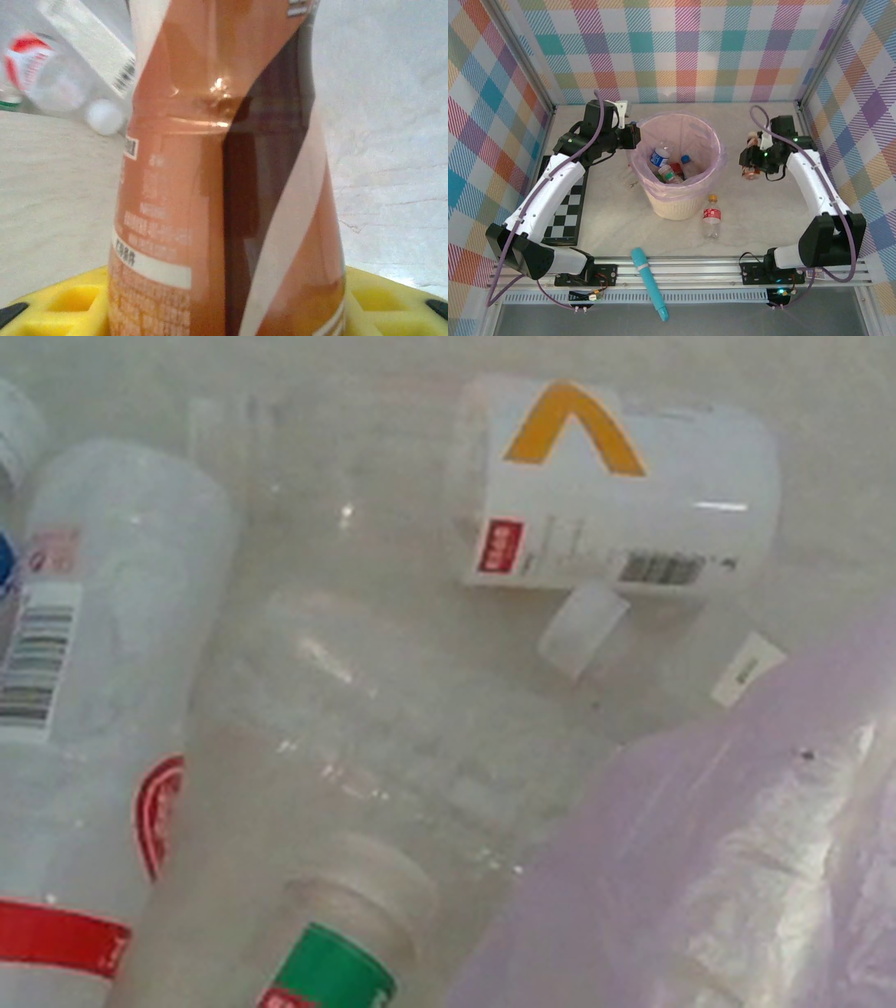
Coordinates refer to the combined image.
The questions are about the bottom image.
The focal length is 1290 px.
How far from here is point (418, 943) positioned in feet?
1.27

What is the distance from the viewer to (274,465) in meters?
0.46

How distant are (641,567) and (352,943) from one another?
0.524 ft

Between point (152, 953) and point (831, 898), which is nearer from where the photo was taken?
point (831, 898)

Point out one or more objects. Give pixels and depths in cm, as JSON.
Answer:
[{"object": "green-label bottle", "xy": [306, 995], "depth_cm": 32.8}, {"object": "red-and-white bottle", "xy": [44, 872], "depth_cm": 33.1}, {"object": "chevron bottle", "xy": [616, 495], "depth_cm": 40.7}]

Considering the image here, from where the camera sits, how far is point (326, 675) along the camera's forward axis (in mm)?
426

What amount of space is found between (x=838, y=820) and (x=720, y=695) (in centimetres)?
37.6

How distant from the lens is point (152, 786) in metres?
0.35

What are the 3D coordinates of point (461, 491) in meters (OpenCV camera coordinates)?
(0.006, -0.057, 0.427)

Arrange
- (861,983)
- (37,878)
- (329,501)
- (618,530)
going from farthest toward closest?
(329,501) → (618,530) → (37,878) → (861,983)

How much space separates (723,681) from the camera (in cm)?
45.7

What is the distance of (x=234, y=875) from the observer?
389mm

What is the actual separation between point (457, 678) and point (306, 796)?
0.217 ft

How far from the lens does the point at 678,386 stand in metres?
0.52

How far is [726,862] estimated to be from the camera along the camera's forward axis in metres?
0.09

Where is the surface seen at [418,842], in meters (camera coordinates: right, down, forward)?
(-0.009, 0.053, 0.405)

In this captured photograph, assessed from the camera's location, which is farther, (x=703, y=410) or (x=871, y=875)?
(x=703, y=410)
